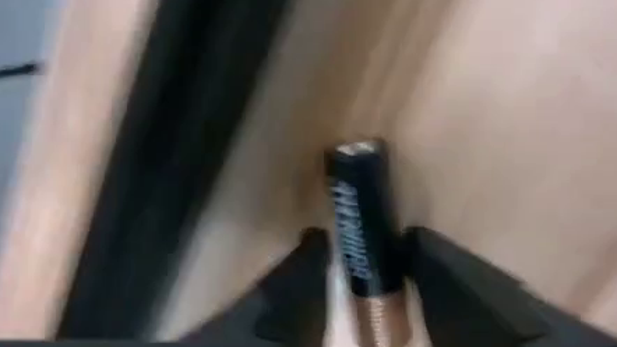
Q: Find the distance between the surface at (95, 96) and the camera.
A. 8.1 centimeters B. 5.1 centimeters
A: A
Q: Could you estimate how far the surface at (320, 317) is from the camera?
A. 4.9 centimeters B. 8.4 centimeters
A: B
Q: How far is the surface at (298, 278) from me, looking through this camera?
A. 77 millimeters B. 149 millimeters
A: A
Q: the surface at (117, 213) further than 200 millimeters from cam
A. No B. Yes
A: A
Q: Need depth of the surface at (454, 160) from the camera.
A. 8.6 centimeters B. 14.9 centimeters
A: A
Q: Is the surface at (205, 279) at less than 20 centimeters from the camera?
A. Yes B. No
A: A
